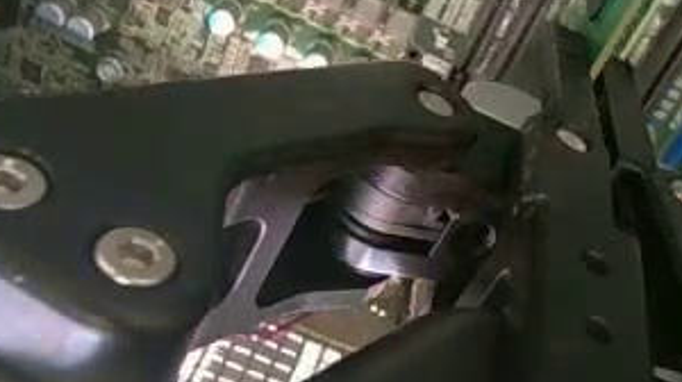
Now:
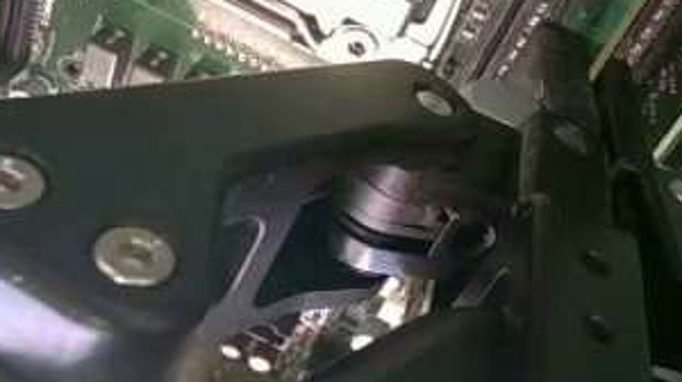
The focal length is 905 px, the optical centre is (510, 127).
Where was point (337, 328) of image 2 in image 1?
hidden
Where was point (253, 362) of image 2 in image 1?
hidden
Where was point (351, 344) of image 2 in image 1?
hidden
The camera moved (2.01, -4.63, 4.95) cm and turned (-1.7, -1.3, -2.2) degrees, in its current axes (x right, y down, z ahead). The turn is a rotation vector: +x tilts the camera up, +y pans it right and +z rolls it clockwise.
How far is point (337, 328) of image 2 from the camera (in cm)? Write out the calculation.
In image 1: hidden, so can't triangulate
Depth by eye ≈ 23.6 cm
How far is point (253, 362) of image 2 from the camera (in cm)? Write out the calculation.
In image 1: hidden, so can't triangulate
Depth by eye ≈ 23.2 cm
